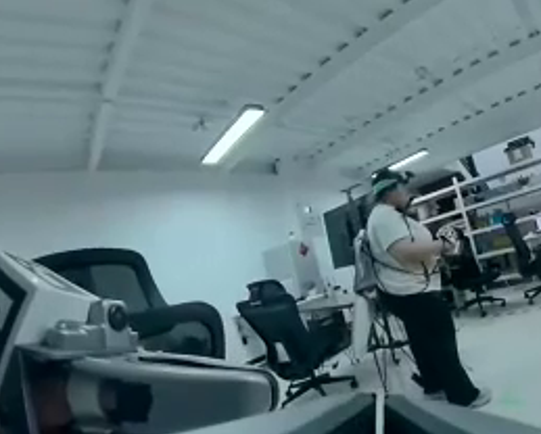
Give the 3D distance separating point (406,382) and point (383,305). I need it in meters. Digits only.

0.80

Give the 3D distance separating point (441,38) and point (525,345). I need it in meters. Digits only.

2.91

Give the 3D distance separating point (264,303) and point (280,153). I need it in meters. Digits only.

2.98

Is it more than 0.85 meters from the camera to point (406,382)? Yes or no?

yes

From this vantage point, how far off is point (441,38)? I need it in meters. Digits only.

2.50

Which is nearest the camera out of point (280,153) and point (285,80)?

point (285,80)

